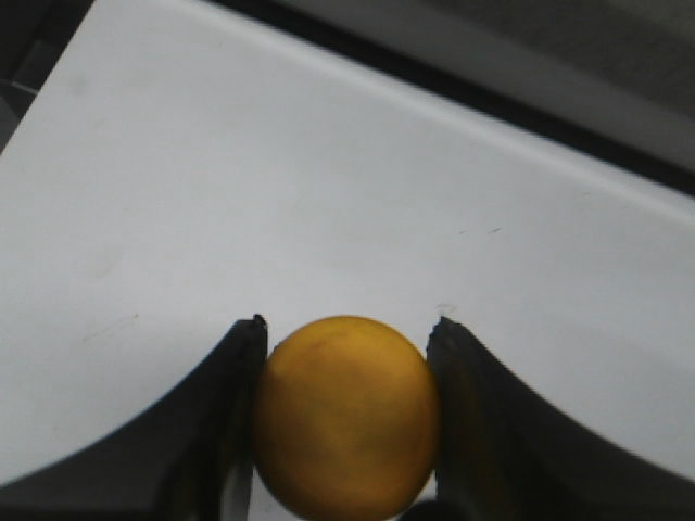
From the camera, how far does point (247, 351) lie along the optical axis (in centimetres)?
10.4

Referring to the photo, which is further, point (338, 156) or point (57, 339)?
point (338, 156)

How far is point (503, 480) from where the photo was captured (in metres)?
0.08

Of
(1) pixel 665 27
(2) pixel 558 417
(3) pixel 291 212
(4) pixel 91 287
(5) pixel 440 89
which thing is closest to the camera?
(2) pixel 558 417

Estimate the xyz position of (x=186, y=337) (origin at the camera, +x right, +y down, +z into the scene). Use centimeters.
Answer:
(-7.4, 4.6, 24.5)

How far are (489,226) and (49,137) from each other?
0.23 metres

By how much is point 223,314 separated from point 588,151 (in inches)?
8.94

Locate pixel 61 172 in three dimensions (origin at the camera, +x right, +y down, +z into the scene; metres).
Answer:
(-0.137, -0.031, 0.256)

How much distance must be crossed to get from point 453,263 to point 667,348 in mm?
126

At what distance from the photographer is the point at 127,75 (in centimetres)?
27.7

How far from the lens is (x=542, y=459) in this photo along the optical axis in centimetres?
6.9

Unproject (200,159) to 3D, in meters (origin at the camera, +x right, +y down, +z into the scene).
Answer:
(-0.075, -0.039, 0.271)

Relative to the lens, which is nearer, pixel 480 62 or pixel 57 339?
pixel 57 339

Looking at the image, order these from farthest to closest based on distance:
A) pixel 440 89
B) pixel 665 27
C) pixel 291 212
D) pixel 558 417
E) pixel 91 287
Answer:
pixel 440 89, pixel 291 212, pixel 91 287, pixel 665 27, pixel 558 417

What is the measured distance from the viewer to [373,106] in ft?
0.98

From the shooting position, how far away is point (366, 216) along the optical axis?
28.0cm

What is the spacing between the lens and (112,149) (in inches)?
10.39

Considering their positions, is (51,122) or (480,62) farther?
(480,62)

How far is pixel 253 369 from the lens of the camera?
109 mm

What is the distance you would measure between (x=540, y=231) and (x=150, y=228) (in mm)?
205

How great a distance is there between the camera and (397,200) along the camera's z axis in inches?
11.25

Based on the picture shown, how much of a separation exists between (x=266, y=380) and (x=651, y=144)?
0.917 ft

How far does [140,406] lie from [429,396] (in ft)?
0.56
